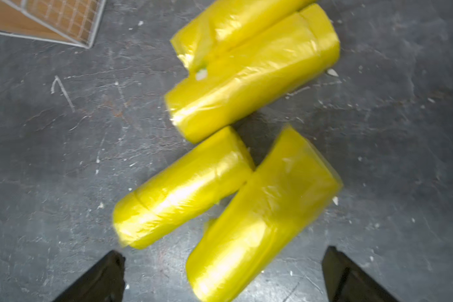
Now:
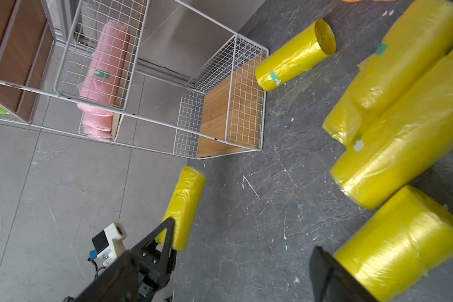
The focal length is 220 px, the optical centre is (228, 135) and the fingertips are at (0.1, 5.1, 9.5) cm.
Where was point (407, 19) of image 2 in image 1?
out of view
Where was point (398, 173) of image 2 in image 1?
[226, 112]
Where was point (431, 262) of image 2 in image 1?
[225, 193]
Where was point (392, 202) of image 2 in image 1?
[212, 139]
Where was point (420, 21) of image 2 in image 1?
out of view
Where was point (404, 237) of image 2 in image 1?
[211, 171]
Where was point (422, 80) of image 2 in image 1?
[275, 27]
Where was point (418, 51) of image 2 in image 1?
out of view
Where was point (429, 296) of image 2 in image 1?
[214, 217]
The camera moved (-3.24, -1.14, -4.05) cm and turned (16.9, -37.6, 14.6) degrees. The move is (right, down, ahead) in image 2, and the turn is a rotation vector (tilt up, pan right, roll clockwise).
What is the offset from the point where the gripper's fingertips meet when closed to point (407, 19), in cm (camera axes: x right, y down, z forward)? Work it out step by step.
In image 1: out of view, so can't triangulate
Depth ≈ 19.6 cm
Right of the camera ≈ 16.0 cm
Down from the camera ≈ -9.6 cm
From the fingertips = (right, down, depth) - fingertips = (16.0, -9.6, 19.6) - (0.1, 5.1, 9.5) = (15.9, -14.7, 10.1) cm
Between the fingers? no
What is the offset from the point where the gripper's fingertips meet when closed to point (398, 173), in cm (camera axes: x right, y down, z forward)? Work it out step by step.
In image 1: (226, 112)
Lens distortion: small, but non-square pixels can throw off triangulation
Depth ≈ 18.9 cm
Right of the camera ≈ 14.7 cm
Down from the camera ≈ 3.0 cm
From the fingertips = (right, down, depth) - fingertips = (14.7, 3.0, 18.9) - (0.1, 5.1, 9.5) = (14.6, -2.1, 9.4) cm
Between the fingers? no
